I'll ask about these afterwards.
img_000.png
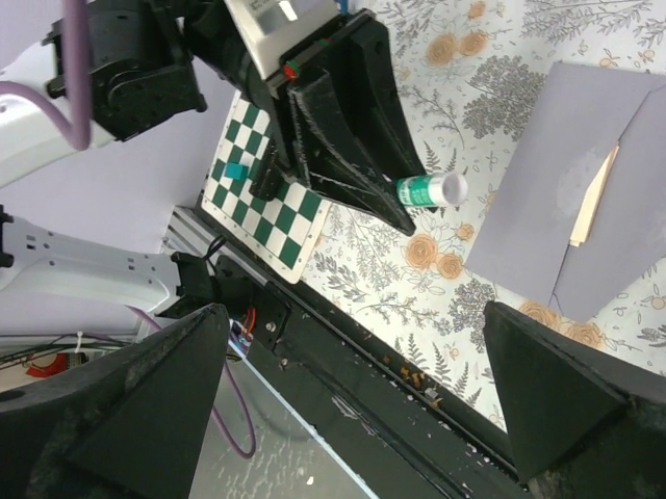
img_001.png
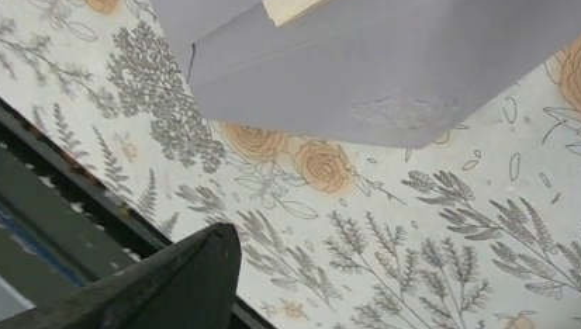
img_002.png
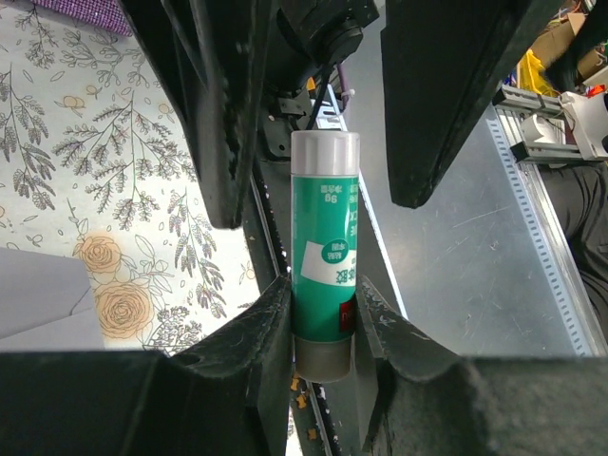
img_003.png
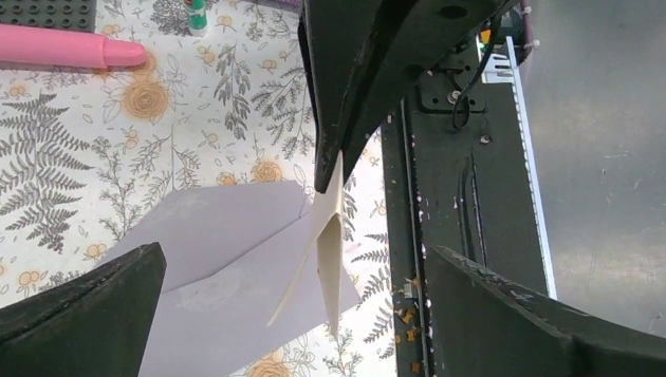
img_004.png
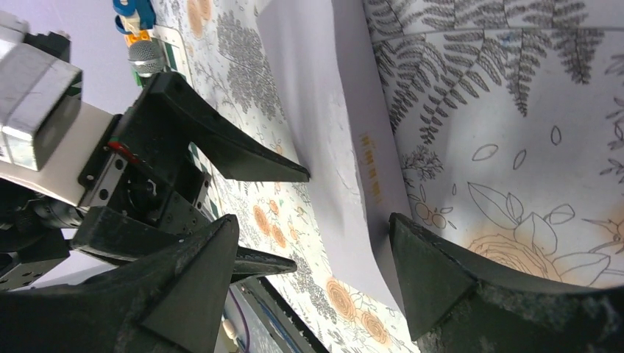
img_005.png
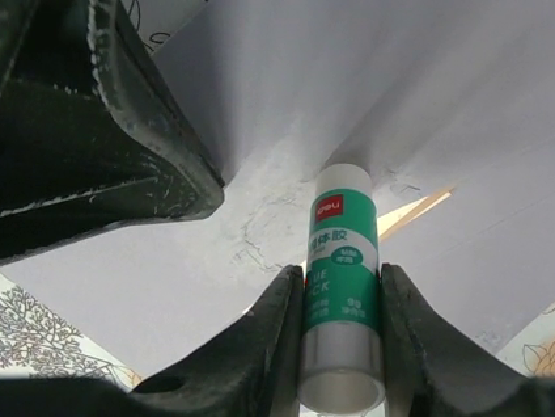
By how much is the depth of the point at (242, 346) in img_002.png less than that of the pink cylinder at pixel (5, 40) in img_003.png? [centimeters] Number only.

31.0

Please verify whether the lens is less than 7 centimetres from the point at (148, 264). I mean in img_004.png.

no

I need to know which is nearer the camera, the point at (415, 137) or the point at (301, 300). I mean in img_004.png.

point at (415, 137)

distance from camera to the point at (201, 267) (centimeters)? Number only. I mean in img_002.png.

33.1

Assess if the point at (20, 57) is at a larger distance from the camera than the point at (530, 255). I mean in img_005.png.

no

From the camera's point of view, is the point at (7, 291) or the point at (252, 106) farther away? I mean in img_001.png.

point at (7, 291)

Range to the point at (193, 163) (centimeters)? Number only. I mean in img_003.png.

42.4

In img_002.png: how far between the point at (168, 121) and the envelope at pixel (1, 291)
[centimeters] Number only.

17.8

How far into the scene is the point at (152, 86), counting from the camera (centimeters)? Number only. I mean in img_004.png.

19.9

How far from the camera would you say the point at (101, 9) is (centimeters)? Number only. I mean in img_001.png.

33.4

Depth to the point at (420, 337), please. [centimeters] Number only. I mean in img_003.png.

42.0

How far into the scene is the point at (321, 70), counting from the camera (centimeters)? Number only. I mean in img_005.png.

16.3

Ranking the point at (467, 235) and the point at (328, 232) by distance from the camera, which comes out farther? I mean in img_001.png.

point at (328, 232)

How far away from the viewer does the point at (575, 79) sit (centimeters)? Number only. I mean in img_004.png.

9.8

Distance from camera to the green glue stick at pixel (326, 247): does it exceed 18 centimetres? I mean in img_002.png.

no

